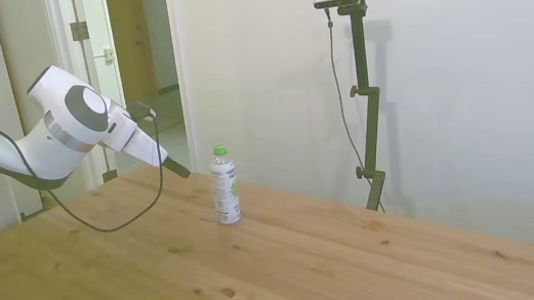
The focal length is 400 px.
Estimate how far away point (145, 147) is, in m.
0.740
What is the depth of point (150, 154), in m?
0.745
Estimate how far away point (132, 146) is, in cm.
73.4
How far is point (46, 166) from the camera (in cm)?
65.1
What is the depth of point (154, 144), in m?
0.746
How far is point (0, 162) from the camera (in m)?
0.606
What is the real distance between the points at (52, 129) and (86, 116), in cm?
5.7
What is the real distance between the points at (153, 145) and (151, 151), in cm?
1.0
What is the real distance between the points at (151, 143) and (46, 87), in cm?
20.4
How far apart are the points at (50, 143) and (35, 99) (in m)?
0.099
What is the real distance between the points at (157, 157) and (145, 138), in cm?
4.3
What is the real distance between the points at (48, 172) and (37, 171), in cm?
1.7
